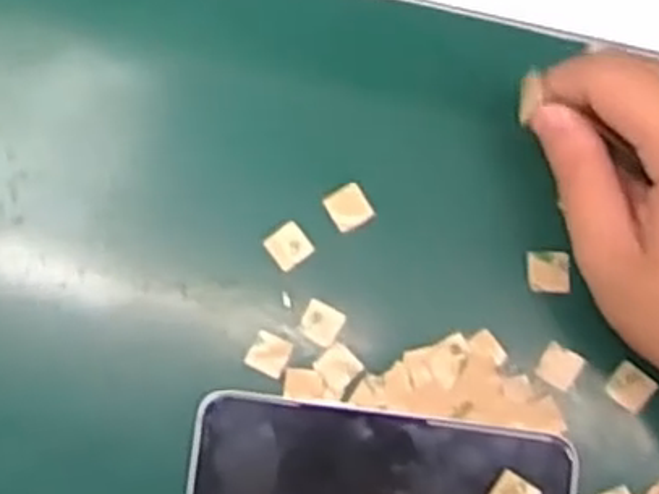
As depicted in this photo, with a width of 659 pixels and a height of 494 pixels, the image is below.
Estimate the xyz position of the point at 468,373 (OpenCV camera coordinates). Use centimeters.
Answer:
(5.5, 5.0, 41.1)

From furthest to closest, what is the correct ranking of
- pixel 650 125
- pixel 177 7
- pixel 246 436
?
pixel 177 7 → pixel 246 436 → pixel 650 125

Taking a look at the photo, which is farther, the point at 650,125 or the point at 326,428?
the point at 326,428

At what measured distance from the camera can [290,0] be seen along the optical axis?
488 mm

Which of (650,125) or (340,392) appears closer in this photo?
(650,125)

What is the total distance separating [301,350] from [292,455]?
42 mm

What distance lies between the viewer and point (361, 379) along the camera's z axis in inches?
16.11

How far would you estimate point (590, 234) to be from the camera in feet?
1.169

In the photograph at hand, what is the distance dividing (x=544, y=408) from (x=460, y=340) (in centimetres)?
4.2

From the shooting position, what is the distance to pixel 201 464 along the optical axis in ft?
1.300

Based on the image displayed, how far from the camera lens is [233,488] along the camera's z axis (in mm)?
394

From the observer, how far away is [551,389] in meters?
0.411

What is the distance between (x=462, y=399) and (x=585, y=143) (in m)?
0.114

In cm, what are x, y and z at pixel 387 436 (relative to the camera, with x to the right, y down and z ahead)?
(2.2, 7.3, 39.6)

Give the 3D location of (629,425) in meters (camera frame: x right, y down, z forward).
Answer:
(0.117, 0.070, 0.412)

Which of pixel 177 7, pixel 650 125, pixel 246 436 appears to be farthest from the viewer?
pixel 177 7

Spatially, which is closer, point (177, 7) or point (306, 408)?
point (306, 408)

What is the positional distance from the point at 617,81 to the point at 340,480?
0.581 ft

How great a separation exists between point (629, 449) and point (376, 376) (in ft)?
0.336

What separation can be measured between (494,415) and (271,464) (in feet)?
0.298

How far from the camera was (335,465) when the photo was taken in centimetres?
39.6

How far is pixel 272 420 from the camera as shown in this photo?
0.396 metres

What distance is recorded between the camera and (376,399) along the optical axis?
0.407 m
